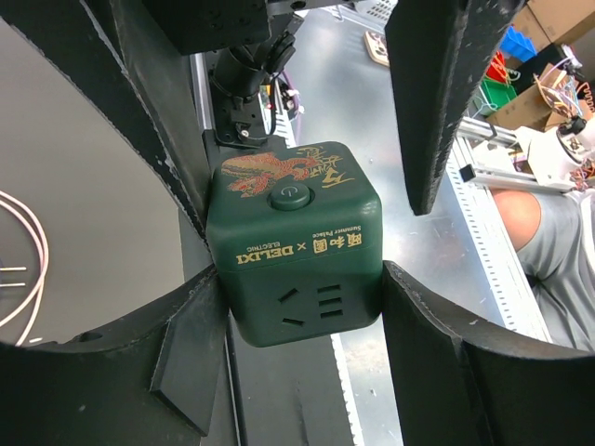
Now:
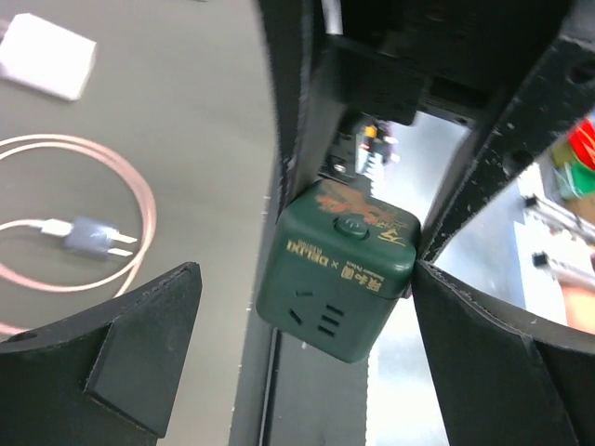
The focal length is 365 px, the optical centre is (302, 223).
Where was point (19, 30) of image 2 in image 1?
out of view
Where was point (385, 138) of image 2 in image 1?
[286, 92]
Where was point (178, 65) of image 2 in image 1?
[29, 62]
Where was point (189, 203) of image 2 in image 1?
[86, 211]
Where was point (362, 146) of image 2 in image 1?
[265, 106]
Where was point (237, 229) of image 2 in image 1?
[150, 224]
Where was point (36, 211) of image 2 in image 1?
out of view
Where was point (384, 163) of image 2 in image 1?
[292, 117]
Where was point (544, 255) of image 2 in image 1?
[470, 168]
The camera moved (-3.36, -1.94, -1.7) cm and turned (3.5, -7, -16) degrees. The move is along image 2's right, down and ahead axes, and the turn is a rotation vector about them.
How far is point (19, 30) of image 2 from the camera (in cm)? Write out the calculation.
In image 1: out of view, so can't triangulate
Estimated depth ≈ 31.2 cm
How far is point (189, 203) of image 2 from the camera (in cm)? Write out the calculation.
In image 1: (86, 211)
Lens distortion: small
Corrected for the turn = (86, 211) rotated by (-3.5, 7, 16) degrees = (150, 184)
Disparity in x = 150 - 189 = -39 px
Pixels from centre = 150 - 302 = -152 px
Depth = (focal length × move right - pixels from centre × move ahead) / disparity = (365 × (-3.36) - (-152) × (-1.7)) / (-39) = (-1226.4 - 258.4) / (-39) = -1484.8 / (-39) = 38.1 cm
